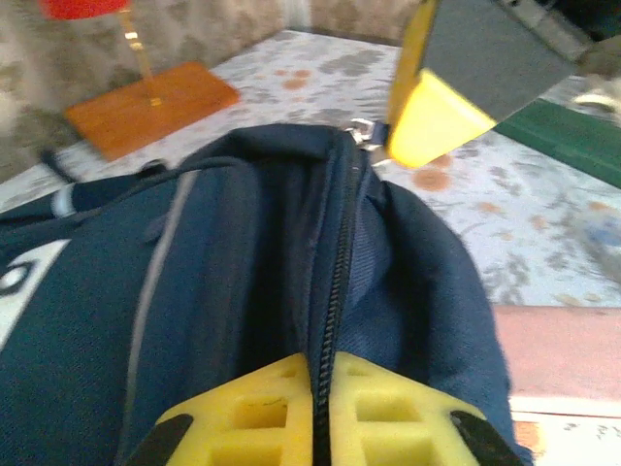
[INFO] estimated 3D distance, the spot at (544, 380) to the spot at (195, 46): 27.2 inches
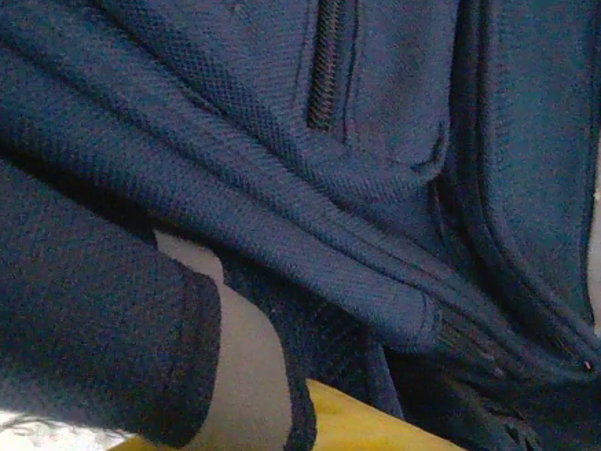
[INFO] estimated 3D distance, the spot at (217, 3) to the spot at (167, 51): 0.6 inches
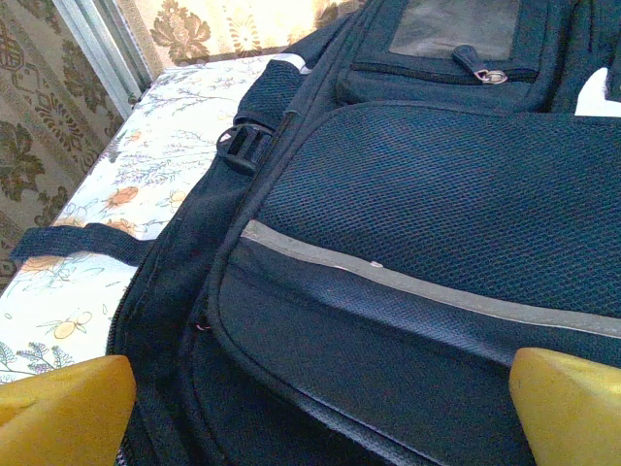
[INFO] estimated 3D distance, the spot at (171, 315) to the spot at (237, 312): 1.2 inches
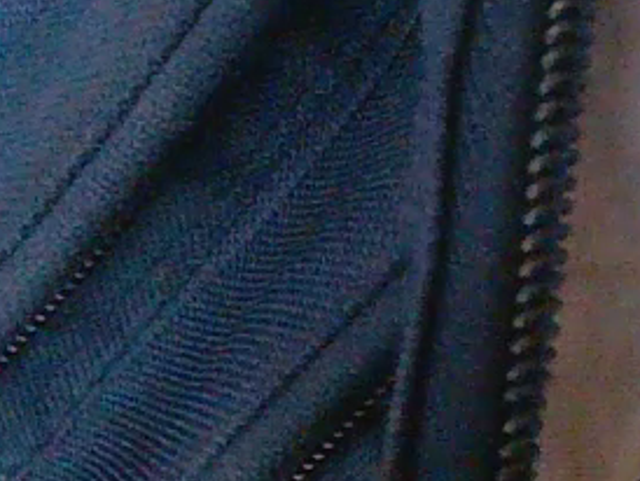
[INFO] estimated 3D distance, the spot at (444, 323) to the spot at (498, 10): 0.8 inches
